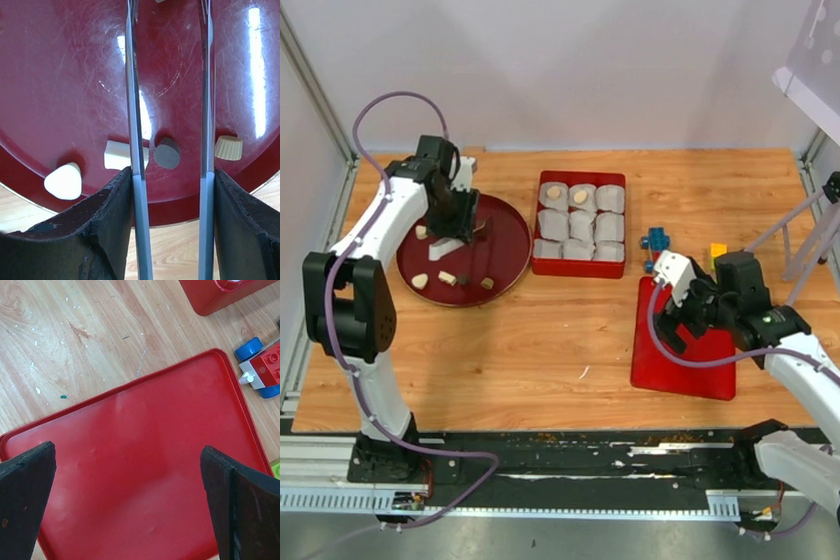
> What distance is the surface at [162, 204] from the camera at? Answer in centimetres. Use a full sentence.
In camera coordinates, the surface at [162, 204] has a depth of 27.4 centimetres.
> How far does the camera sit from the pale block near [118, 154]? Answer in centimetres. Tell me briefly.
The pale block near [118, 154] sits 23.5 centimetres from the camera.
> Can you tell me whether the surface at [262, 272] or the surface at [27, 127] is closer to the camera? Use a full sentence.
Comparing how far the surface at [262, 272] and the surface at [27, 127] are from the camera, the nearer is the surface at [262, 272].
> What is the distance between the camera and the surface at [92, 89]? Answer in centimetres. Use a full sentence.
From the viewpoint of this photo, the surface at [92, 89] is 23.1 centimetres away.
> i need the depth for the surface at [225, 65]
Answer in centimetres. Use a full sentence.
Along the camera's viewing axis, the surface at [225, 65] is 21.5 centimetres out.
